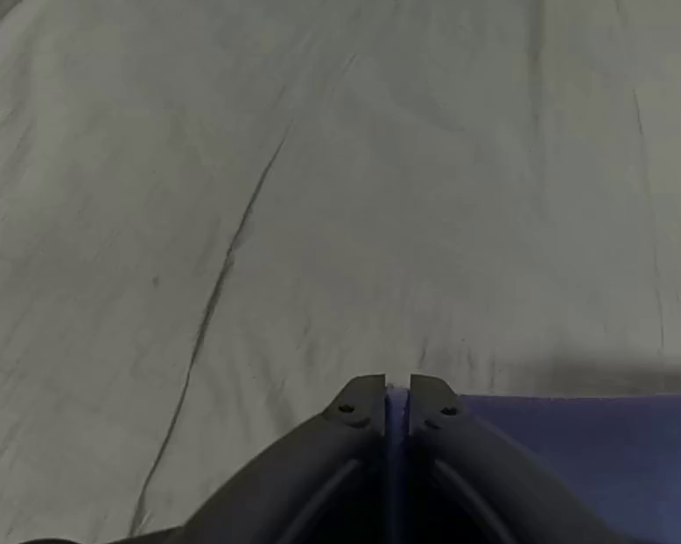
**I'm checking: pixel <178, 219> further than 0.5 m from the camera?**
no

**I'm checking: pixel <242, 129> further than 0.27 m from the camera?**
yes

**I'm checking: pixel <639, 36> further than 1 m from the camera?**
no

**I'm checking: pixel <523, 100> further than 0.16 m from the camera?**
yes

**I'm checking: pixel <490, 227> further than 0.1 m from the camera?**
yes

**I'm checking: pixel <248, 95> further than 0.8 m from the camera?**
no

